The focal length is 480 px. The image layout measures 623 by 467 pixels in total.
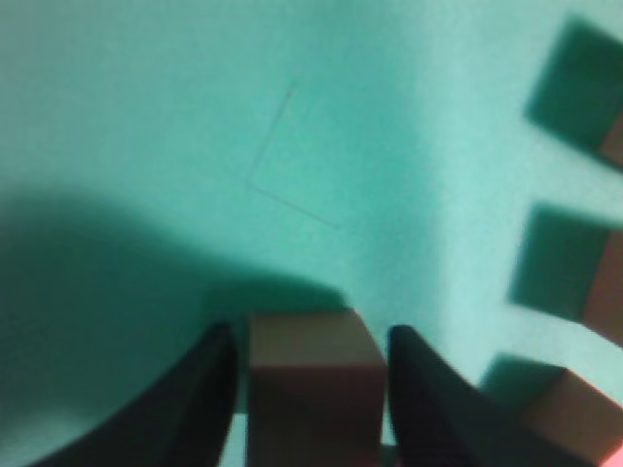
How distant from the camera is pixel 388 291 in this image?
13.5cm

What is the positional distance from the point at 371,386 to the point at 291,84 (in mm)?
76

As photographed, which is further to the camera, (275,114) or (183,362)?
(275,114)

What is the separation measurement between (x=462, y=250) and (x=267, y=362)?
0.07 m

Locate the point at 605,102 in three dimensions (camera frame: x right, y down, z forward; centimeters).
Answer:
(8.1, -3.1, 13.3)

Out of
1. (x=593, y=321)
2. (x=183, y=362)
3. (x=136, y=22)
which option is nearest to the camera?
(x=183, y=362)

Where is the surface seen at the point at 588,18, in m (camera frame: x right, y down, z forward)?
(0.074, -0.053, 0.129)

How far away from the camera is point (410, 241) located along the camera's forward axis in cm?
13.4

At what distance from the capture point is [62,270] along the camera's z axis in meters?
0.12

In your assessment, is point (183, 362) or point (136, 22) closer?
point (183, 362)

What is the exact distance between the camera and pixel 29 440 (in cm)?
12.7

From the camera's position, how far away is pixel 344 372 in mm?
97

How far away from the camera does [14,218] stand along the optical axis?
12.0 cm

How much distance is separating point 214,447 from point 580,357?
0.11 meters

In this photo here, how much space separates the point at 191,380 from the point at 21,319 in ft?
0.21

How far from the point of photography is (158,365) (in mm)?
129

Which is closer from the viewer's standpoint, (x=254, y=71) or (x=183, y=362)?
(x=183, y=362)

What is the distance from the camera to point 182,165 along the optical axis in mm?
124

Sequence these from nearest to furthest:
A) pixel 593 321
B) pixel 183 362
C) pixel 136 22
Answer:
pixel 183 362 < pixel 136 22 < pixel 593 321

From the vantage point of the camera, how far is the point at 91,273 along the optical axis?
123 mm

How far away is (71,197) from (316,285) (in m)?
0.07

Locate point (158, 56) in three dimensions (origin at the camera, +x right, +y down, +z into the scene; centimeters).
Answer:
(-3.9, -4.0, 12.0)

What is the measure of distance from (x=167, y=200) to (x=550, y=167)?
105 mm
